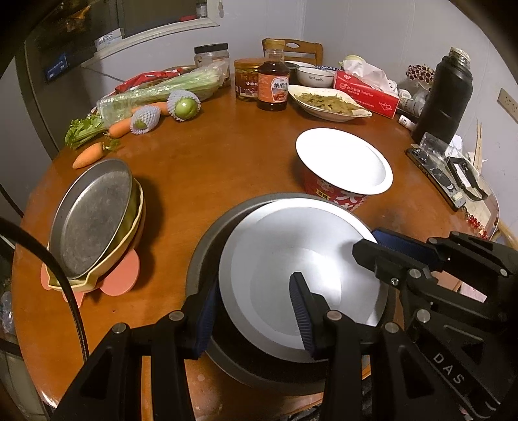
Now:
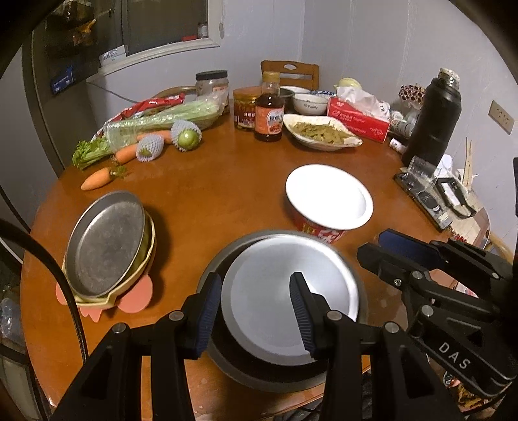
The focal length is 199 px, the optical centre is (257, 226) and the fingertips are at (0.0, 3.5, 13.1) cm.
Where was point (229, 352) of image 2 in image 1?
[229, 346]
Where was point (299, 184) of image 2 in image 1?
[311, 144]
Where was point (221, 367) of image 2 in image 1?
[221, 366]
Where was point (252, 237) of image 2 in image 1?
[253, 203]
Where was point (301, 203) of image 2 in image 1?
[313, 164]
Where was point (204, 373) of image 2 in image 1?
[201, 370]
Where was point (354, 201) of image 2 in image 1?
[370, 167]
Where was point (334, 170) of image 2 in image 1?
[347, 134]
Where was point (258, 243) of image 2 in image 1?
[260, 209]
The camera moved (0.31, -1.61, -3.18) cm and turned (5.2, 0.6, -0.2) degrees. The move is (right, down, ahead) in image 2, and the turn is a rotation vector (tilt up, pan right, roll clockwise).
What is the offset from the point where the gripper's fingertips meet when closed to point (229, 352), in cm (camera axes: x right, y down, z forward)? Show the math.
In image 1: (229, 346)
Lens distortion: too large to triangulate
Depth ≈ 12.2 cm
Right of the camera ≈ -2.0 cm
Down from the camera ≈ 9.1 cm
From the fingertips = (right, down, depth) − fingertips = (-2.0, 9.1, 12.2) − (0.0, 3.5, 13.1) = (-2.0, 5.6, -0.9) cm
Would the fingertips close on that exact spot? no
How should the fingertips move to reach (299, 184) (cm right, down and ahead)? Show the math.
In image 1: (311, 144)
Lens distortion: too large to triangulate
Depth ≈ 23.6 cm
Right of the camera ≈ 5.2 cm
Down from the camera ≈ -5.1 cm
From the fingertips = (right, down, depth) − fingertips = (5.2, -5.1, 23.6) − (0.0, 3.5, 13.1) = (5.2, -8.6, 10.5) cm
Would the fingertips close on that exact spot? no
